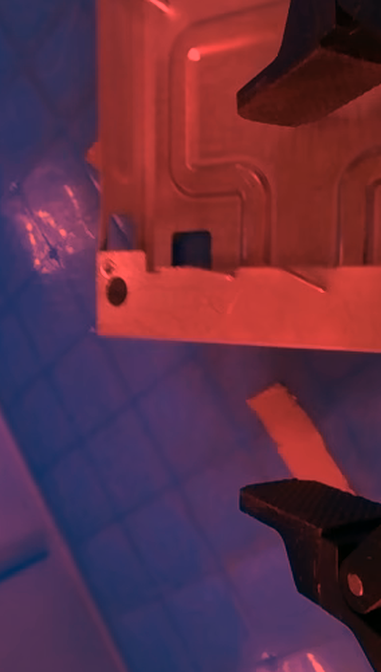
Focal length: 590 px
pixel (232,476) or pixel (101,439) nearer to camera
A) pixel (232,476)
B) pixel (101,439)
A) pixel (232,476)
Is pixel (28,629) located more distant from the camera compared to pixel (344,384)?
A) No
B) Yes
B) Yes
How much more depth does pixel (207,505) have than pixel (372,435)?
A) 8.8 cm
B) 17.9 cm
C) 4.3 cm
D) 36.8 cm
C) 4.3 cm
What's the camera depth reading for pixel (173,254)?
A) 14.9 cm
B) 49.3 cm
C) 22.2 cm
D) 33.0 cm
C) 22.2 cm
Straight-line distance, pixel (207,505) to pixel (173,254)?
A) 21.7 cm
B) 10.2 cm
B) 10.2 cm
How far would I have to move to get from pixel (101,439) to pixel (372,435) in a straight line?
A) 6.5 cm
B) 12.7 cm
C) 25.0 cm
B) 12.7 cm
